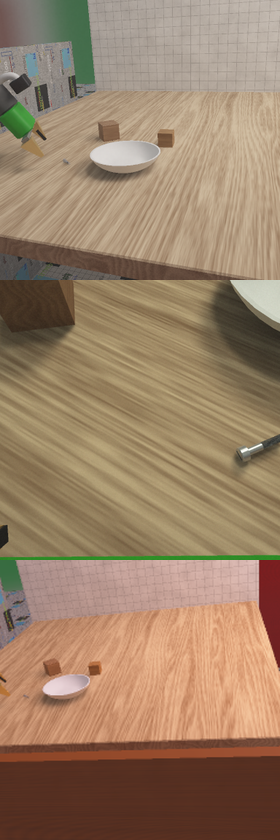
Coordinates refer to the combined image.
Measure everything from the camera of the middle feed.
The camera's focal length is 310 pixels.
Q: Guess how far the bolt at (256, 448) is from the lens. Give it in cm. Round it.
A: 14 cm
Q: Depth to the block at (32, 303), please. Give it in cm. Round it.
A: 18 cm
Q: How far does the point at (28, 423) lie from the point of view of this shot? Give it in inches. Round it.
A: 7 in
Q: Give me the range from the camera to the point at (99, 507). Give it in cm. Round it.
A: 14 cm
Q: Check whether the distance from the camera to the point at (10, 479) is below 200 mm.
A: yes
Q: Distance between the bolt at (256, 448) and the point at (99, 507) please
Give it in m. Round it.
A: 0.08 m
